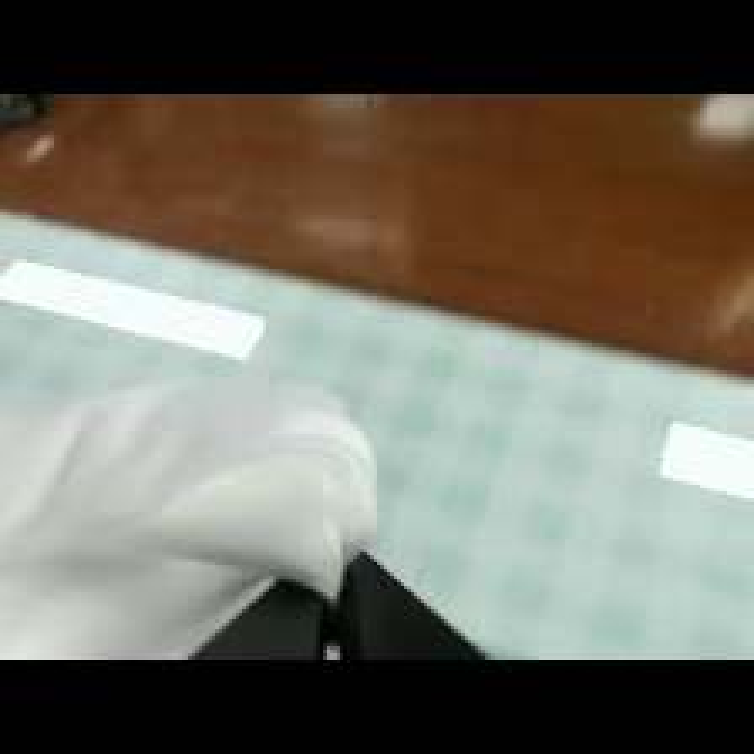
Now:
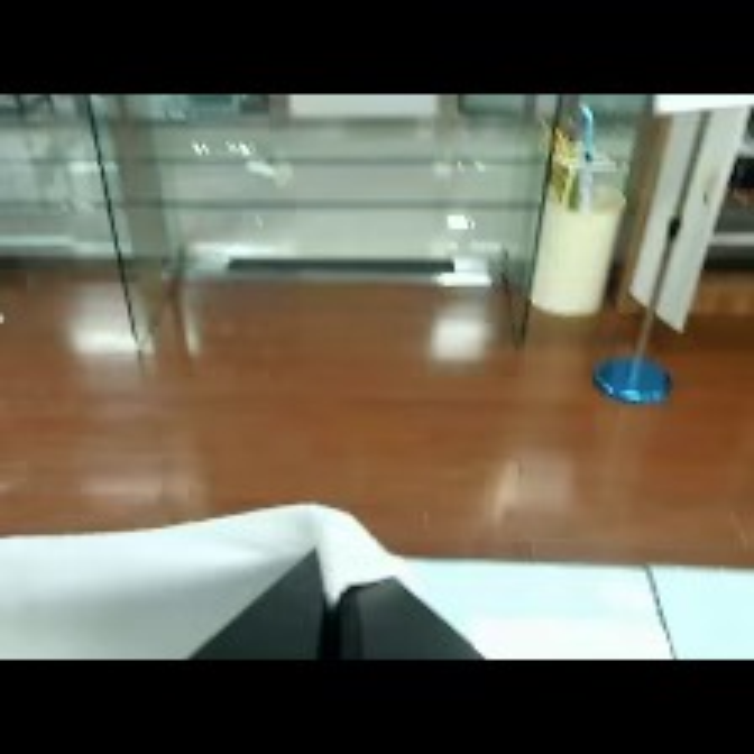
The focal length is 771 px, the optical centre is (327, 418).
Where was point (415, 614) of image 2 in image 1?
on the gripper
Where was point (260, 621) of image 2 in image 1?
on the gripper
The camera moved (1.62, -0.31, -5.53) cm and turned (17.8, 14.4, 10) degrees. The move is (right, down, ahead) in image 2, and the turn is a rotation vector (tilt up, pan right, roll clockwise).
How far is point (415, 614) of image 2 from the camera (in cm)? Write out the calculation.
In image 1: it moves with the camera, so can't triangulate
Depth ≈ 15.1 cm
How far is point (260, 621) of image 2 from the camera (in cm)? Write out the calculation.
In image 1: it moves with the camera, so can't triangulate
Depth ≈ 14.5 cm
